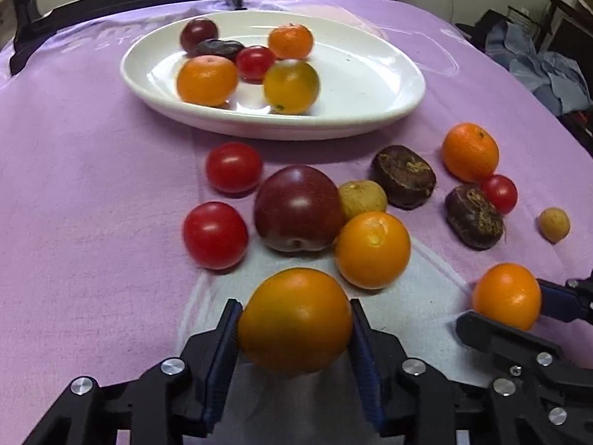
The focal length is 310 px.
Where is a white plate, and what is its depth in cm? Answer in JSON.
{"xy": [371, 82], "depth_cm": 25.8}
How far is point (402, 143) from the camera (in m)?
0.218
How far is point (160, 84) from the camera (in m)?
0.218
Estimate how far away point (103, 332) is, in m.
0.115
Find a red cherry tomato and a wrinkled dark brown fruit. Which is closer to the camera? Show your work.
Red cherry tomato: pixel (214, 230), depth ~ 12.5 cm
Wrinkled dark brown fruit: pixel (407, 180), depth ~ 16.9 cm
Comparison: 12.5 < 16.9
Answer: red cherry tomato
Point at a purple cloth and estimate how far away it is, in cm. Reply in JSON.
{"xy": [42, 265], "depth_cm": 12.6}
